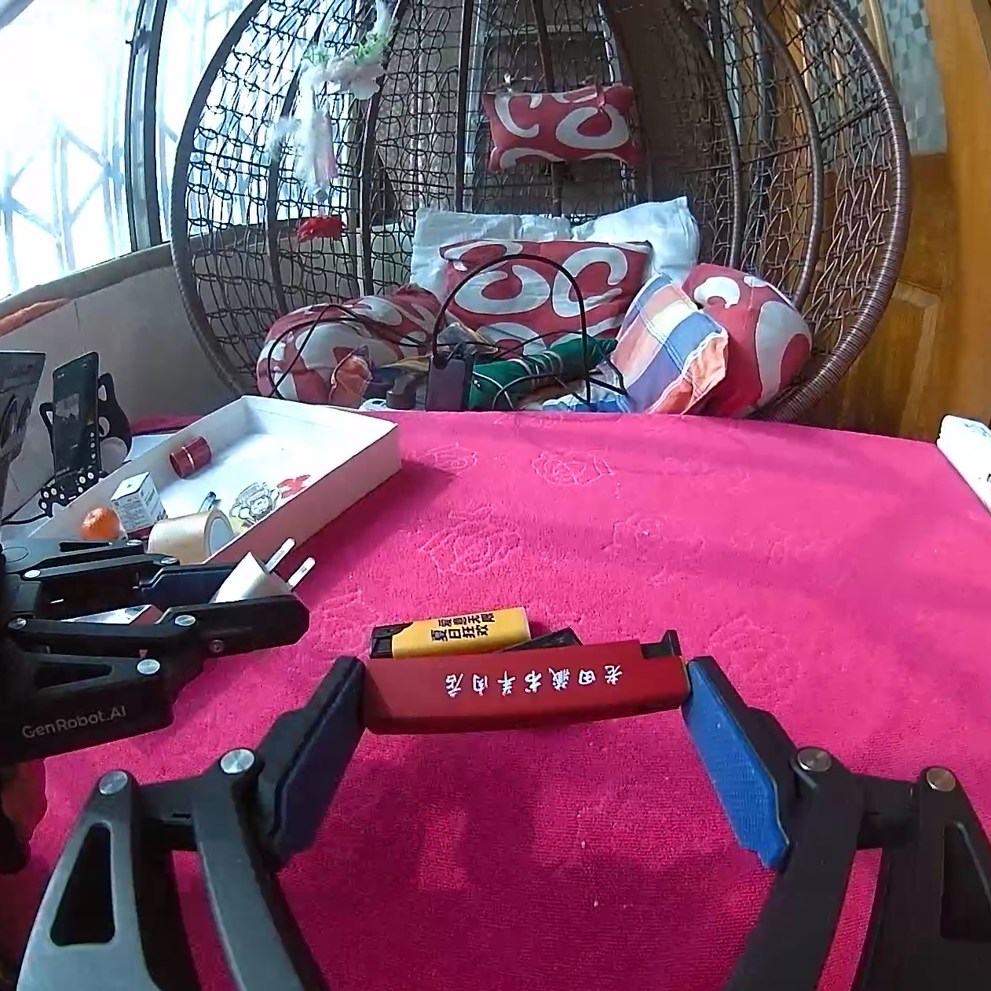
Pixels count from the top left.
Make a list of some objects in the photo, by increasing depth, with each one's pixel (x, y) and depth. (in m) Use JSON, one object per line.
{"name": "yellow lighter", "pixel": [498, 630], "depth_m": 0.229}
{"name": "white cardboard box", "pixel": [137, 502], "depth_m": 0.297}
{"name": "red and white pillow", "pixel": [770, 341], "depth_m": 0.391}
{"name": "white cardboard box", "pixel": [344, 455], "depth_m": 0.409}
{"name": "plaid pillow", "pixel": [669, 355], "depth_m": 0.459}
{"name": "red and white pillow", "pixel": [300, 356], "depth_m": 0.522}
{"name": "red and white pillow", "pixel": [591, 122], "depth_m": 0.669}
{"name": "red and white pillow", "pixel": [520, 301], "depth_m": 0.775}

